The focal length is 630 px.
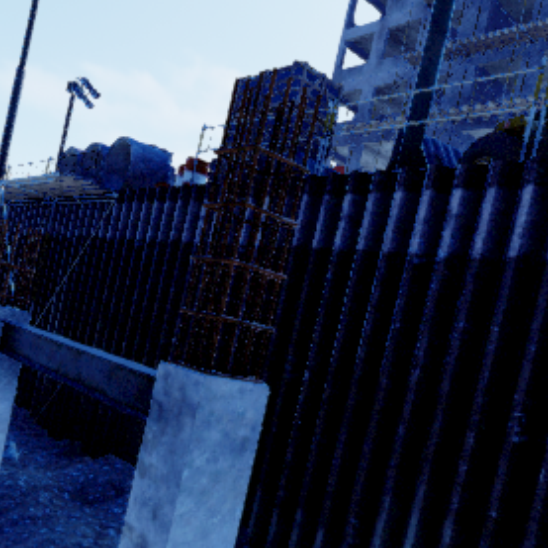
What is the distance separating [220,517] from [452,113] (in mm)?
37112

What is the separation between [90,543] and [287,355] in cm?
435

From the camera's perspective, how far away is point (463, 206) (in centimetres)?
851

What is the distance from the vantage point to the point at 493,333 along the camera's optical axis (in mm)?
7620

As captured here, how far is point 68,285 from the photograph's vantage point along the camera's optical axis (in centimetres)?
1750

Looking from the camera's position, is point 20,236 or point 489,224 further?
point 20,236

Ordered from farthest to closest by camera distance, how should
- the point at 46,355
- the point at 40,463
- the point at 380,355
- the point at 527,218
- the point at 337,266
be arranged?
the point at 40,463
the point at 337,266
the point at 380,355
the point at 527,218
the point at 46,355

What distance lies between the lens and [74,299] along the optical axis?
17079mm

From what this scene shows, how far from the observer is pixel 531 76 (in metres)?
36.4

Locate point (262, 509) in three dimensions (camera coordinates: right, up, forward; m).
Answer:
(-0.19, -3.88, 9.88)

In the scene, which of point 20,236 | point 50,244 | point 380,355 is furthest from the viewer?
point 20,236

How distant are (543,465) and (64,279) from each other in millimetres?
13974

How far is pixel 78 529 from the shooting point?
1012 centimetres

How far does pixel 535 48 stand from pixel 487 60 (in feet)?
9.54

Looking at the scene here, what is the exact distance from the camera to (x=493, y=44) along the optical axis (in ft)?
125

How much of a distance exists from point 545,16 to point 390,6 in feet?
40.6

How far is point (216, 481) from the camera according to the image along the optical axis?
14.4 ft

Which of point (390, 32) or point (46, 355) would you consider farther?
point (390, 32)

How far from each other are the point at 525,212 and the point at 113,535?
8.05 m

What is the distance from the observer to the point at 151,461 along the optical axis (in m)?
4.52

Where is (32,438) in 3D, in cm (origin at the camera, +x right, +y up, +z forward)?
(-617, -428, 1587)

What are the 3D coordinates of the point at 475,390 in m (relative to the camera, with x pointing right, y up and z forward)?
(2.49, -1.47, 7.61)

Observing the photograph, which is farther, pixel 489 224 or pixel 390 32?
pixel 390 32
